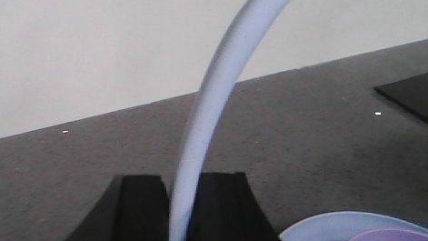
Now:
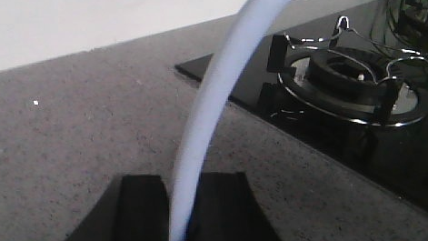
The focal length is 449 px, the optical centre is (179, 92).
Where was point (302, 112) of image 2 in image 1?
out of view
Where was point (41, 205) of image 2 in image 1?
[340, 181]
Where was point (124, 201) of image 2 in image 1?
on the gripper
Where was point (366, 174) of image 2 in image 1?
out of view
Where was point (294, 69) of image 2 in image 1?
out of view
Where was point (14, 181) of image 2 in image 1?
[318, 162]
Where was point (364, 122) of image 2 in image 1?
out of view
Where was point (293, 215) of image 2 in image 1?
out of view
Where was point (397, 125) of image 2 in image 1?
out of view
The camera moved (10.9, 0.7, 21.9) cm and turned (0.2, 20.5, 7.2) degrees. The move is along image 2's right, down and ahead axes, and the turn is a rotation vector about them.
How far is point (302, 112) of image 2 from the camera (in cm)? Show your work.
Same point in image 1: out of view, so can't triangulate
Depth ≈ 51.2 cm
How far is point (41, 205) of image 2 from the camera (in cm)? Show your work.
Same point in image 1: (340, 181)
Lens distortion: small
Corrected for the turn = (340, 181) rotated by (-0.2, -20.5, -7.2) degrees = (183, 167)
Disparity in x = 183 − 41 = 142 px
Pixels from centre = 183 − 179 = 4 px
Depth = (focal length × move right − pixels from centre × move ahead) / disparity = (449 × 10.9 − 4 × 21.9) / 142 = (4894.1 − 87.6) / 142 = 4806.5 / 142 = 33.8 cm
